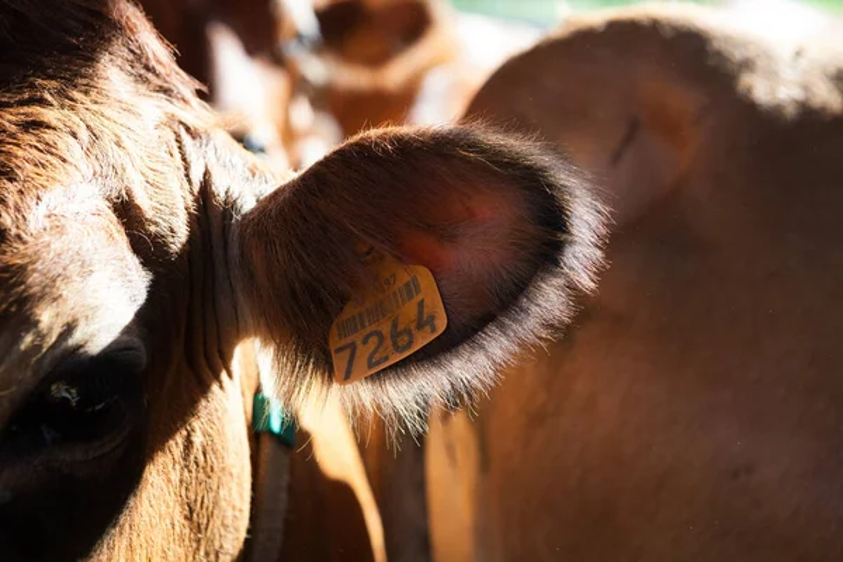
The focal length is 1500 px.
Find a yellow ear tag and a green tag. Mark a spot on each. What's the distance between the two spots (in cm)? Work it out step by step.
Yellow ear tag: at (387, 319), depth ≈ 74.2 cm
Green tag: at (273, 420), depth ≈ 87.5 cm
Gap across the image ≈ 9.3 cm
Depth gap = 87.5 - 74.2 = 13.3 cm
Total distance = √(gap across the image² + depth gap²) = √(9.3² + 13.3²) = 16.2 cm
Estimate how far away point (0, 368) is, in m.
0.659
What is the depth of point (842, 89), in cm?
89.8
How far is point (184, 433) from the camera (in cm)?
78.5
